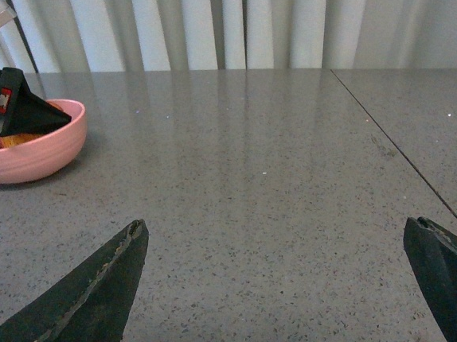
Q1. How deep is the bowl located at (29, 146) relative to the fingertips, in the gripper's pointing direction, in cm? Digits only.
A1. 17.2

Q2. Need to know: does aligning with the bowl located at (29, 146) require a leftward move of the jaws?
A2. Yes.

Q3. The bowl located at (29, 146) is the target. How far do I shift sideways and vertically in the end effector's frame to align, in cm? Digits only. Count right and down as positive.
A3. -19.8, 6.5

